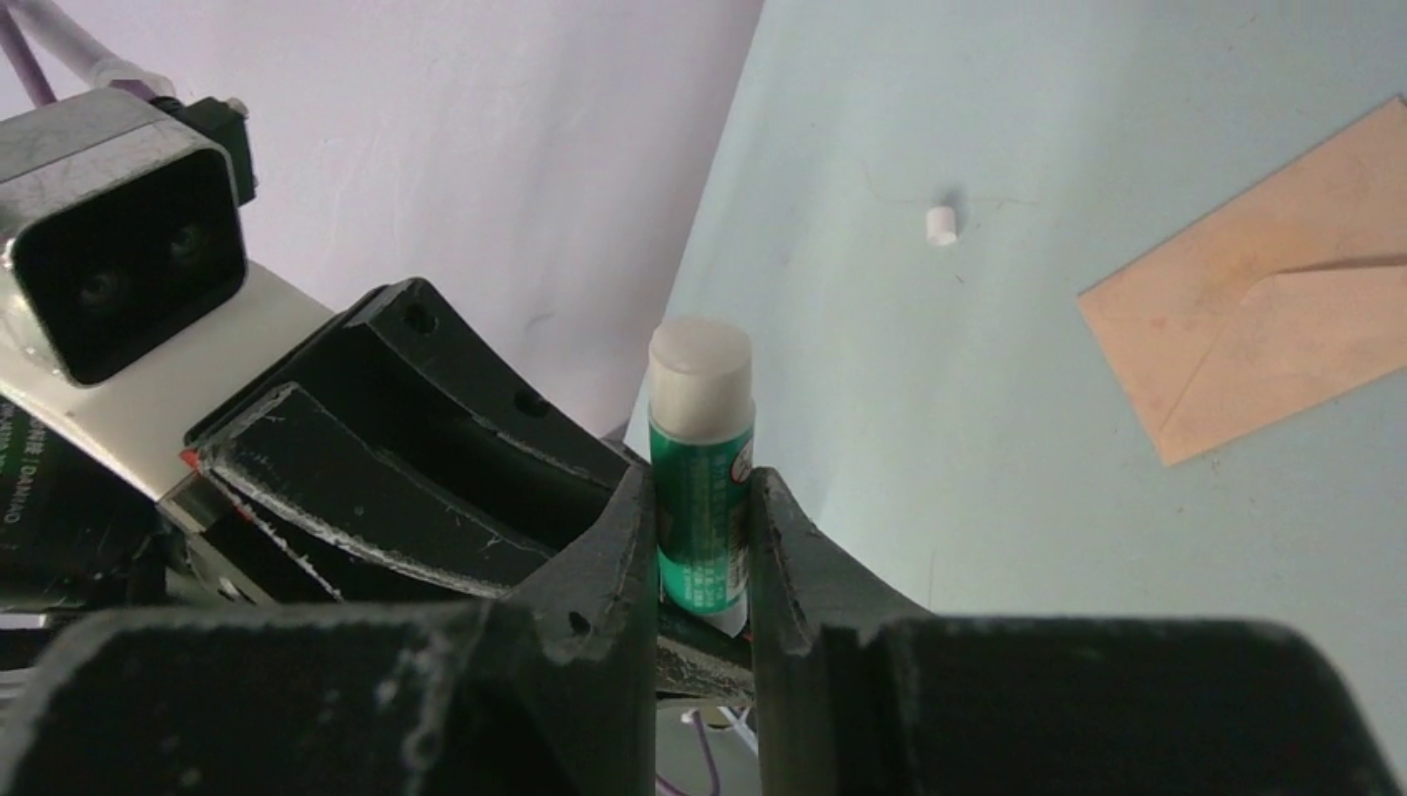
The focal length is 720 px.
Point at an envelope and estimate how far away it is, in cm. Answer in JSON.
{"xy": [1248, 322], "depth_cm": 35.2}
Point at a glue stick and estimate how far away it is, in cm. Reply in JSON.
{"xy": [701, 349], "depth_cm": 11.9}
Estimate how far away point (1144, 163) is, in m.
0.407
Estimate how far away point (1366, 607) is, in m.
0.303
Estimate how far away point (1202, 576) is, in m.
0.350
